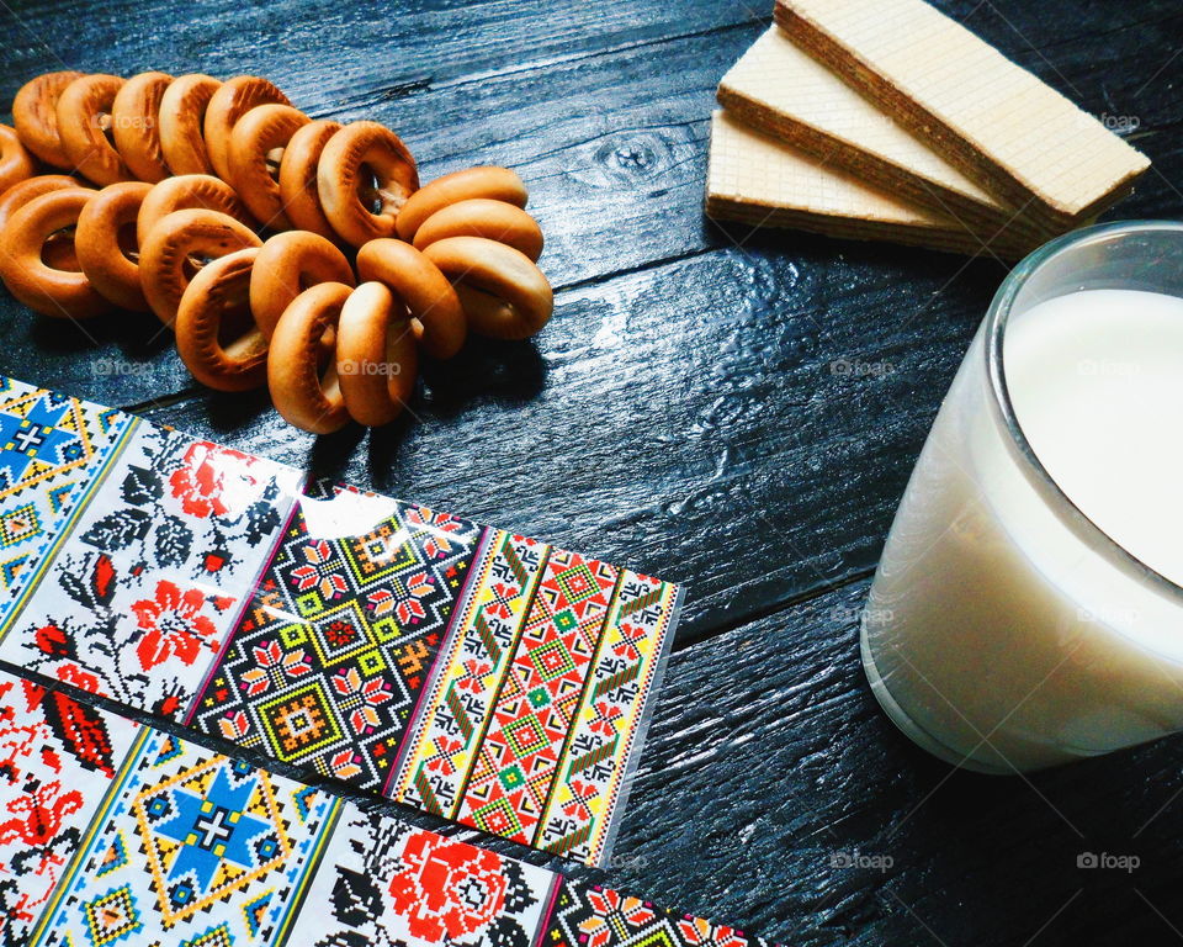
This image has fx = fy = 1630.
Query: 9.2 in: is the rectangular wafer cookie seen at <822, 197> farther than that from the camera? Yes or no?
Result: Yes
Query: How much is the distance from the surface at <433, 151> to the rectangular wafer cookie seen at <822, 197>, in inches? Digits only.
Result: 4.5
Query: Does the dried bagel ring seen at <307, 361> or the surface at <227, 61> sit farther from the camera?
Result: surface at <227, 61>
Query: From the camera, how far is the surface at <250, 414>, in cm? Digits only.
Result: 44.1
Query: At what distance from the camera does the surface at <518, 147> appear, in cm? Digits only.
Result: 48.1
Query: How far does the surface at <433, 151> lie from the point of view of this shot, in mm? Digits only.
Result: 480
